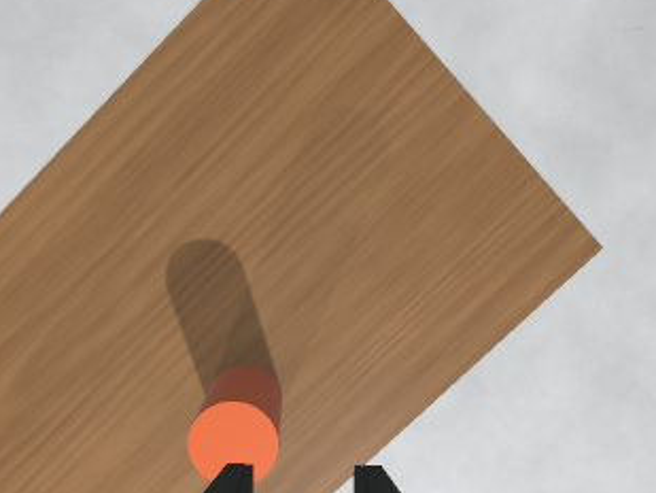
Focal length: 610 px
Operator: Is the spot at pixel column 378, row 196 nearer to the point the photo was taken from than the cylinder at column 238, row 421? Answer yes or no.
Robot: no
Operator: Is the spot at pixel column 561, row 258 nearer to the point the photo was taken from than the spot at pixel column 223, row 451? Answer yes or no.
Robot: no
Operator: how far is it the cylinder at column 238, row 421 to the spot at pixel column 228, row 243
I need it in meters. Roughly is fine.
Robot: roughly 0.09 meters
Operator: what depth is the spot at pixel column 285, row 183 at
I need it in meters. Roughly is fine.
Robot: roughly 0.29 meters
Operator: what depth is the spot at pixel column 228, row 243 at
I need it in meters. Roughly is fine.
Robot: roughly 0.29 meters
